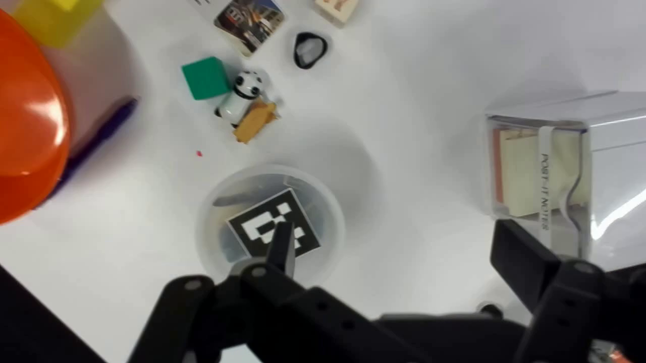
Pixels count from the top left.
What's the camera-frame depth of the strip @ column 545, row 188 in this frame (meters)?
Roughly 0.281 meters.
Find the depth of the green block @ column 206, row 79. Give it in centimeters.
I'd say 31.5 centimeters.
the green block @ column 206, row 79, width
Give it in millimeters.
My estimate is 34 millimeters.
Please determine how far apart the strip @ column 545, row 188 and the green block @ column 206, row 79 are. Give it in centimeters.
approx 28.6 centimeters
